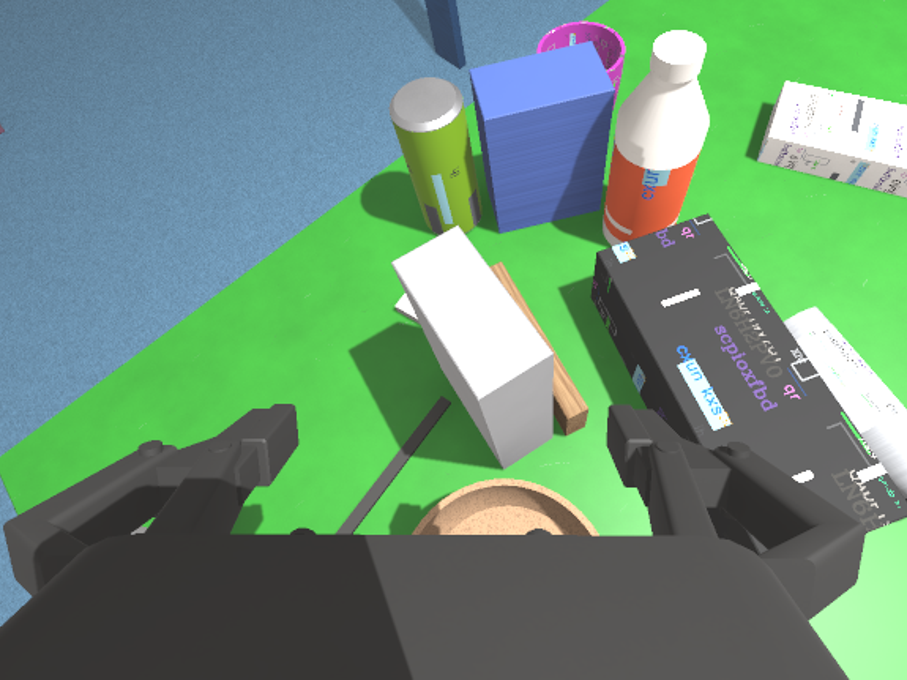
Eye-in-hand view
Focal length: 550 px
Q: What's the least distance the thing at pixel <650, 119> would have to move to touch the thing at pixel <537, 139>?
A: roughly 0.6 centimeters
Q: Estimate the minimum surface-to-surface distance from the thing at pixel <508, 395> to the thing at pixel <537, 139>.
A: roughly 10.5 centimeters
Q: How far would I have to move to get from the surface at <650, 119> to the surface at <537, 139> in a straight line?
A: roughly 8.4 centimeters
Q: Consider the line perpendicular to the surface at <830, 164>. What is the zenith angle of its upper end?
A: roughly 90°
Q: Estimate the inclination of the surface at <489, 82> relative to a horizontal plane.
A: roughly 0°
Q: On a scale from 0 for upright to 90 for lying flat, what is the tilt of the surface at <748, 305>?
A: roughly 90°
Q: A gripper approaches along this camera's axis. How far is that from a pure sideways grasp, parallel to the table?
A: roughly 64°
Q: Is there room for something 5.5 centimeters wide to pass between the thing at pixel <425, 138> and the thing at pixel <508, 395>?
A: yes
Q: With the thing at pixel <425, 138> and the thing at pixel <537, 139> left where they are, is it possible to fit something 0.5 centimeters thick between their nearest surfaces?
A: yes
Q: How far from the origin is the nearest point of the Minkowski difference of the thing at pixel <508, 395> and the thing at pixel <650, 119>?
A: roughly 13.7 centimeters
